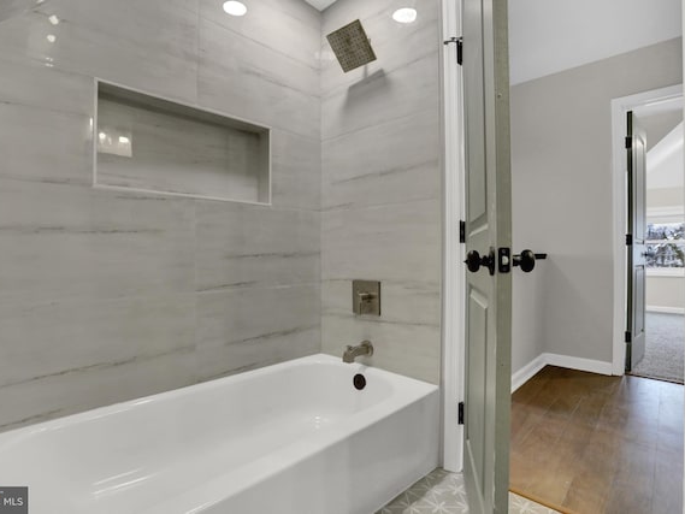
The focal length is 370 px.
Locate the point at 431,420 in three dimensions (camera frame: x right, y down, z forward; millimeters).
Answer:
(403, 744, 1716)

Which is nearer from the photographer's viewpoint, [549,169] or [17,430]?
[17,430]

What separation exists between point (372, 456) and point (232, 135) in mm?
1671

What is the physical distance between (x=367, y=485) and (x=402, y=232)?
1114mm

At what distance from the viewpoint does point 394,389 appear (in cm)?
176

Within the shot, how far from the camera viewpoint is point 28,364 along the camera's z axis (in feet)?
4.18

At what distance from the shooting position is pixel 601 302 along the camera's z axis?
3.08 metres

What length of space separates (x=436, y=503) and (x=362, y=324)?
2.88ft

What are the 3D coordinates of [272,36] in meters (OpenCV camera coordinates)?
(-0.38, -1.20, 2.03)

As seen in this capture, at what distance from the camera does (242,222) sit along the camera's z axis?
1889 mm

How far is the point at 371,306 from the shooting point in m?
2.02

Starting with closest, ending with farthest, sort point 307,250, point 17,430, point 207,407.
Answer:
1. point 17,430
2. point 207,407
3. point 307,250

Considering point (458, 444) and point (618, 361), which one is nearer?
point (458, 444)

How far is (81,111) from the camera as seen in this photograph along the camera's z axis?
1374mm

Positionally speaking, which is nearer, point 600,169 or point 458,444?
point 458,444

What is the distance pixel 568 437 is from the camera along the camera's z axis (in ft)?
6.66

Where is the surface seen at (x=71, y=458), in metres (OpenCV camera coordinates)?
(-0.96, 0.72, 1.30)

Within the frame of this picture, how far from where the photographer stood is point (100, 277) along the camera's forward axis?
4.67ft

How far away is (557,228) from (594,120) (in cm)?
88

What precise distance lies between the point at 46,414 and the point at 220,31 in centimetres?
180

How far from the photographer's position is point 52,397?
1.33m

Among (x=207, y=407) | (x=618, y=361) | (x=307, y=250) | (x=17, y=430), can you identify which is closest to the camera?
(x=17, y=430)

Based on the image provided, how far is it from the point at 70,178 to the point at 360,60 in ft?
4.91
